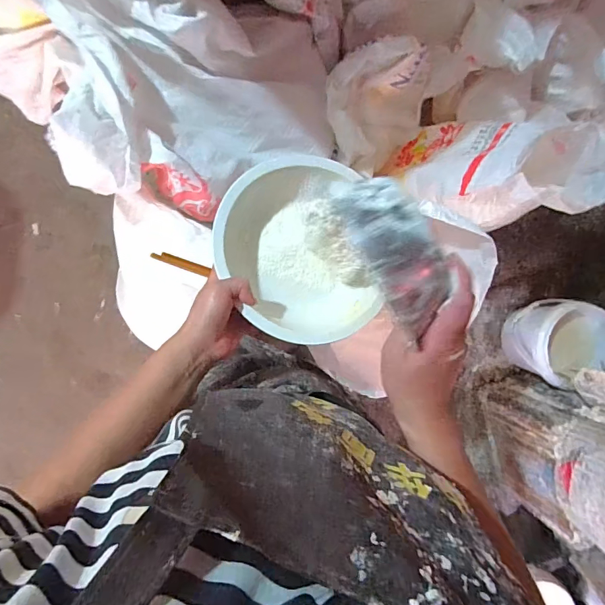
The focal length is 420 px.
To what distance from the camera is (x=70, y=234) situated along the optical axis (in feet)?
4.107

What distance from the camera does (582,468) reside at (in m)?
0.964

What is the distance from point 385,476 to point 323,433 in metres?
0.049

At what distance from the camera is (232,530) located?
0.173 metres

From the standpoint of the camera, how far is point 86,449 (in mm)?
360

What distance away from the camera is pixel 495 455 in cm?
135.1

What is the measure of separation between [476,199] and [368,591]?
75.1 cm

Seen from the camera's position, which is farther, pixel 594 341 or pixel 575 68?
pixel 594 341

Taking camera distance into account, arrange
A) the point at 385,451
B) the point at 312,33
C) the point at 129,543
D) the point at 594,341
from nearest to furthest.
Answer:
the point at 129,543
the point at 385,451
the point at 312,33
the point at 594,341

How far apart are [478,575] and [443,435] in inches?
5.94

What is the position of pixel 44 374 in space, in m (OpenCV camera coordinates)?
(-0.778, 0.215, 1.255)

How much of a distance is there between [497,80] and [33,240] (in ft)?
4.352

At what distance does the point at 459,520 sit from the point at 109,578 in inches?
7.74

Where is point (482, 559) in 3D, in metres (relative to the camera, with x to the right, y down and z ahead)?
(0.099, 0.142, 0.229)

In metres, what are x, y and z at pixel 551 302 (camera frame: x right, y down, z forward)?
(0.779, -0.001, 1.301)

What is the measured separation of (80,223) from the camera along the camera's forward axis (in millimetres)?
1247

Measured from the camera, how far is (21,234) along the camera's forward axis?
123.4 centimetres

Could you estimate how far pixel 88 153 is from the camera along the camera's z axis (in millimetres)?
643

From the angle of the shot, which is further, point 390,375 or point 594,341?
point 594,341

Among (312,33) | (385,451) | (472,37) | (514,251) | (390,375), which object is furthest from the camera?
(514,251)

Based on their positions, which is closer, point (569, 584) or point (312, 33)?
point (312, 33)

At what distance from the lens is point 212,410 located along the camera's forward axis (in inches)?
10.22

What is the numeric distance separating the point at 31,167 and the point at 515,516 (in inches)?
72.20
